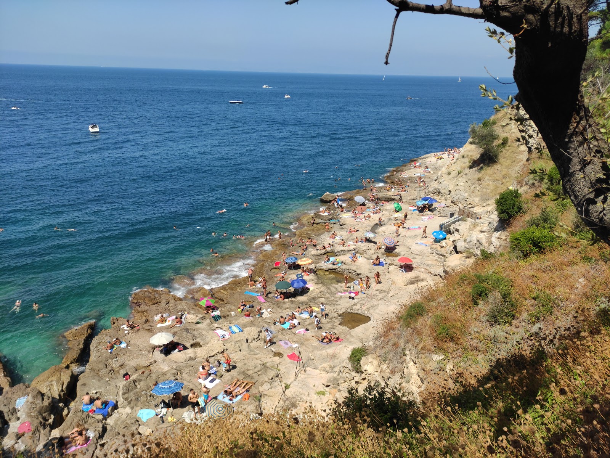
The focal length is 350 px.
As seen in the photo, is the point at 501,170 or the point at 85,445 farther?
the point at 501,170

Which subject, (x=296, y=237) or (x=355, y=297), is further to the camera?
(x=296, y=237)

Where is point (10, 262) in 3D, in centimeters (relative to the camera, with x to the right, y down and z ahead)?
(-2671, 307, 3144)

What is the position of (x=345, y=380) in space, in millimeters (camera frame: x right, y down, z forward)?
(1783, 6708, 15383)

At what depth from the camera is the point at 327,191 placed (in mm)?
51156

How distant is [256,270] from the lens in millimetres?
31531

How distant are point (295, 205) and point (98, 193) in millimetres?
27242

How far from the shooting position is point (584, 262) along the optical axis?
12.6 m

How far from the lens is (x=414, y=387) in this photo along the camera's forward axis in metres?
12.0

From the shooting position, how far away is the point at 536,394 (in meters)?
7.33

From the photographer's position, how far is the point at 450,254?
91.2 feet

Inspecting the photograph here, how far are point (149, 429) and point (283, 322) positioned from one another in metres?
10.2

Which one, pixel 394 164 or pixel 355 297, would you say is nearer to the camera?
pixel 355 297

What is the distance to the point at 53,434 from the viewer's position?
1600 centimetres

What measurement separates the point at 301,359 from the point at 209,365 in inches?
203

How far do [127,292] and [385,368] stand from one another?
2312 centimetres

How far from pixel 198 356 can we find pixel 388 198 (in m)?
32.5

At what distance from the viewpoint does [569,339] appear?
8.38 metres

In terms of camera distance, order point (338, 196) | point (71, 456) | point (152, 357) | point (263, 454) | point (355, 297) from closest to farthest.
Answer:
point (263, 454)
point (71, 456)
point (152, 357)
point (355, 297)
point (338, 196)

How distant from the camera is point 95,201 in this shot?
4503 centimetres

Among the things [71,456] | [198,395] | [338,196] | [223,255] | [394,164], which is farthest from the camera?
[394,164]

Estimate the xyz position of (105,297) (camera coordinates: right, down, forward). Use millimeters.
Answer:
(-16205, 5583, 28234)

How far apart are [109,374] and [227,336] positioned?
6873mm
